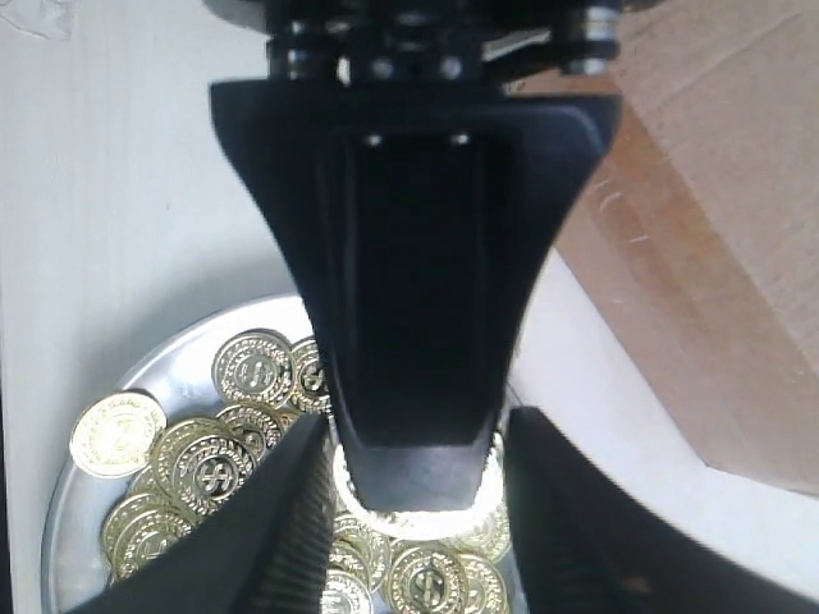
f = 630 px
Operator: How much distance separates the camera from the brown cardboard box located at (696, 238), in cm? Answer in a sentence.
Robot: The scene depth at the brown cardboard box located at (696, 238) is 20.7 cm.
